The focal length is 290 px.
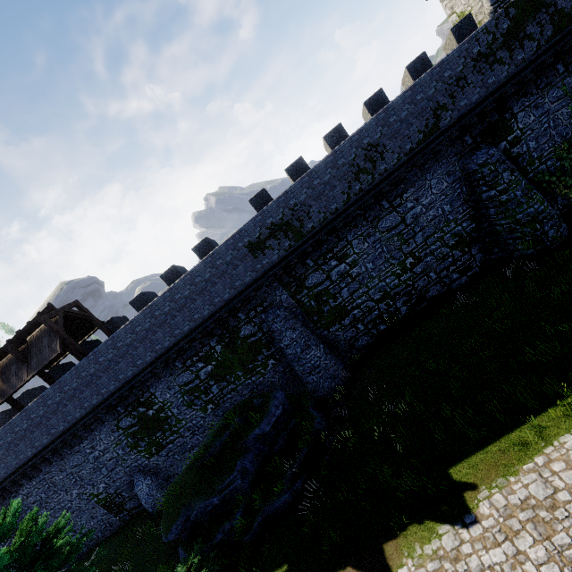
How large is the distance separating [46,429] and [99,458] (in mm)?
3841

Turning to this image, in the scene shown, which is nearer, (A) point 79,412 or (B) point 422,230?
(B) point 422,230

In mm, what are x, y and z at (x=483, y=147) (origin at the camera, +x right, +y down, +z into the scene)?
(9932, -6959, 14414)

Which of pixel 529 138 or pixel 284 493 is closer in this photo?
pixel 284 493

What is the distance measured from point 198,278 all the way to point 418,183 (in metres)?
12.6

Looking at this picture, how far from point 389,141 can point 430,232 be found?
5.31 metres

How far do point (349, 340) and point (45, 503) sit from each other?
23.9 m

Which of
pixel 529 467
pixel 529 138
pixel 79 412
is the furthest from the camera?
pixel 79 412

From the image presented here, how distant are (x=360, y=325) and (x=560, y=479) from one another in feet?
33.8

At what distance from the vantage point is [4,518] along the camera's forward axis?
12.3 meters

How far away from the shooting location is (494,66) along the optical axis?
13.1 meters

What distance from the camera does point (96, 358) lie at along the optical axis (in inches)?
647

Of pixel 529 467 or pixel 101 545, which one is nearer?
pixel 529 467

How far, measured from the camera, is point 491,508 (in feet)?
25.8

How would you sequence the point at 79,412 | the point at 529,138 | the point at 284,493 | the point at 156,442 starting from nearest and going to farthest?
the point at 284,493
the point at 529,138
the point at 79,412
the point at 156,442

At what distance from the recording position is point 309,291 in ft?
53.4

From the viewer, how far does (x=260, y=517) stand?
478 inches

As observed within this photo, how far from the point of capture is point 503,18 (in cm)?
1257

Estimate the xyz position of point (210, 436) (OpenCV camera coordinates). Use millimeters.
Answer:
(-3866, 7709, 14641)

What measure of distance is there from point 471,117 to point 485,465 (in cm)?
1470

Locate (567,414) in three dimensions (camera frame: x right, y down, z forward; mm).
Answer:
(8365, 3805, 8484)

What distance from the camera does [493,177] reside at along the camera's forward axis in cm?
1397

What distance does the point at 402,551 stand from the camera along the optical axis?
8.49 meters
